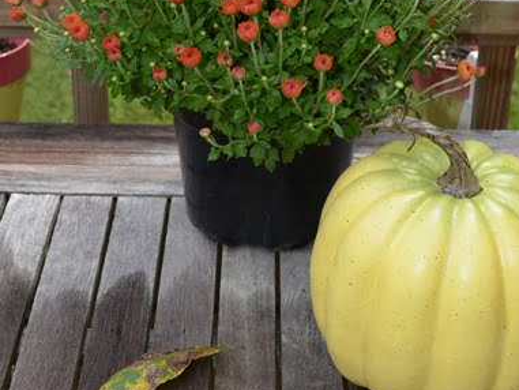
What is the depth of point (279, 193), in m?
1.760
